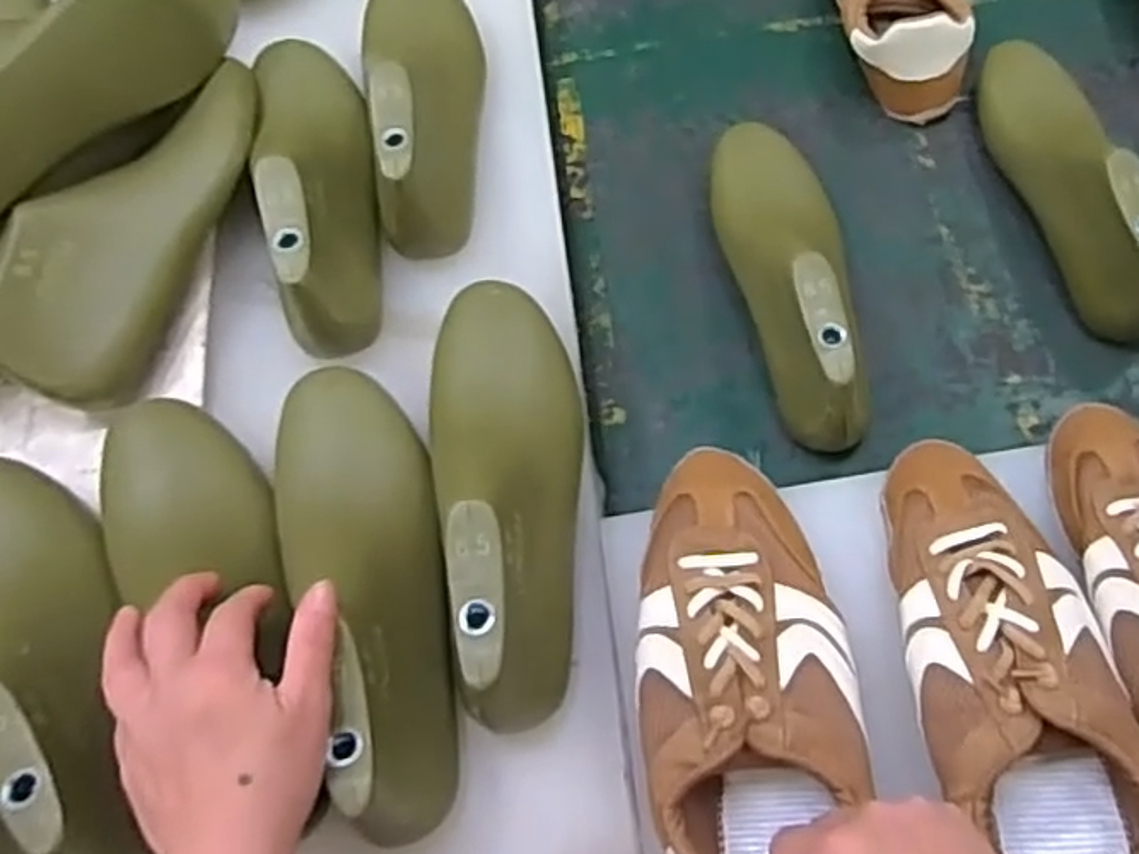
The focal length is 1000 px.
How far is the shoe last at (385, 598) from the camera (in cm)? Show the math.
Endpoints: (333, 365), (403, 847)
Physical span: about 25.3 cm
Apparent span = sqrt((403 - 333)^2 + (847 - 365)^2) = 487 px
Depth = focal length * physical span / apparent span = 1000 * 25.3 / 487 = 52.0 cm
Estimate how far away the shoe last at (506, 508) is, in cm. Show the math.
Endpoints: (506, 282), (506, 734)
Physical span: about 23.9 cm
Apparent span = 734 - 282 = 452 px
Depth = focal length * physical span / apparent span = 1000 * 23.9 / 452 = 52.9 cm
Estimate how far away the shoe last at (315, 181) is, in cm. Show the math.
Endpoints: (299, 41), (329, 360)
Physical span: about 20.5 cm
Apparent span = sqrt((329 - 299)^2 + (360 - 41)^2) = 320 px
Depth = focal length * physical span / apparent span = 1000 * 20.5 / 320 = 64.1 cm
